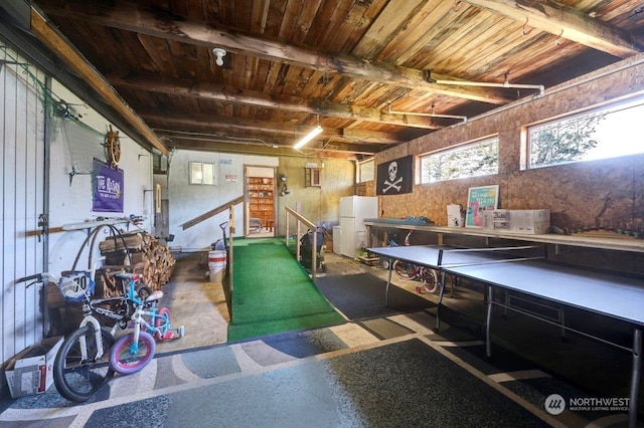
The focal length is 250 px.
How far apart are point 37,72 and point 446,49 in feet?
13.9

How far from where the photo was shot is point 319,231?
5.98 meters

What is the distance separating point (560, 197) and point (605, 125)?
36.8 inches

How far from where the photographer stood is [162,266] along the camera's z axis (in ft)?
15.1

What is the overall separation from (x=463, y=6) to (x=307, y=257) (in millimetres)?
4451

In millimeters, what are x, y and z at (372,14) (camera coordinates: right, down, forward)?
(485, -1906, 2359)

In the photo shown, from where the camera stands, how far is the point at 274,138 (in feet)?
22.4

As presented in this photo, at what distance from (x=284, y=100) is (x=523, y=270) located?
3994 millimetres

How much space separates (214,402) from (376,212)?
610cm

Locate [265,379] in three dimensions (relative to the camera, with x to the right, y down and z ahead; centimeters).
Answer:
(-49, 143, 213)

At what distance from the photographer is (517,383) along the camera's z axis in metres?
2.08

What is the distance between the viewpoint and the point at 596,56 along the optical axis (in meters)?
2.95

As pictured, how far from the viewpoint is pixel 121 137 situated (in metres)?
4.26

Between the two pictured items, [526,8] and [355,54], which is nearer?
[526,8]

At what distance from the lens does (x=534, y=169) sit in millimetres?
3627

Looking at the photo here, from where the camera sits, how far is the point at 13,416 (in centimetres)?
177

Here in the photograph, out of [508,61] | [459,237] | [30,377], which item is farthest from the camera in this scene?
[459,237]

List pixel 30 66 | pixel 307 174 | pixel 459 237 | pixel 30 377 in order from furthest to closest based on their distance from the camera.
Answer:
pixel 307 174
pixel 459 237
pixel 30 66
pixel 30 377

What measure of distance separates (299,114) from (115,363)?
463 centimetres

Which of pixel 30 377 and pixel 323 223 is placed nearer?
pixel 30 377

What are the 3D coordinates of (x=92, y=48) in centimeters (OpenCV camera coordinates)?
(-267, -192, 287)

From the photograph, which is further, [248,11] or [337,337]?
[337,337]

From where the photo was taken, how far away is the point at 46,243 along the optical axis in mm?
2418
